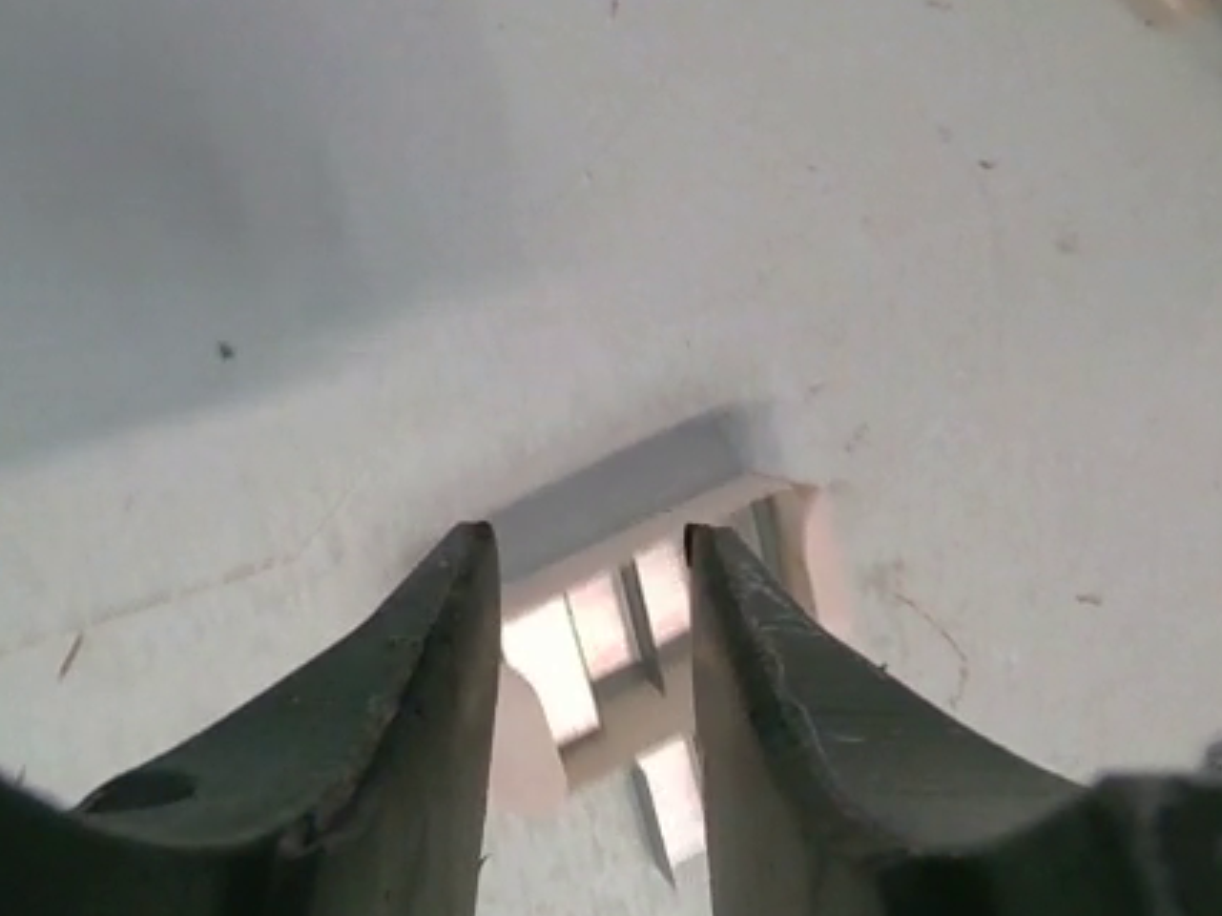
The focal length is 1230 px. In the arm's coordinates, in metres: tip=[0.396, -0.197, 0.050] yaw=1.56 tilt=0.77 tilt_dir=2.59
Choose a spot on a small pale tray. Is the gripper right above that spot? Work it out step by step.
Small pale tray: pixel (805, 542)
Where the gripper would land: (477, 468)
Error right in the picture ≈ 0.058 m
Error up in the picture ≈ -0.020 m
Picture right, in the arm's axes = (cos(yaw), sin(yaw)) = (cos(1.56), sin(1.56)) = (0.011, 1.000)
Picture up, in the arm's axes = (-sin(yaw), cos(yaw)) = (-1.000, 0.011)
Move = error right × picture right + error up × picture up = 0.058 × (0.011, 1.000) + (-0.020) × (-1.000, 0.011) = (0.021, 0.058) m
New position = tip + move = (0.396, -0.197) + (0.021, 0.058) = (0.417, -0.139) m
Length of the move = √(0.021² + 0.058²) = 0.062 m
Lined up (within 0.02 m)? 0.062 ≥ 0.02, so no
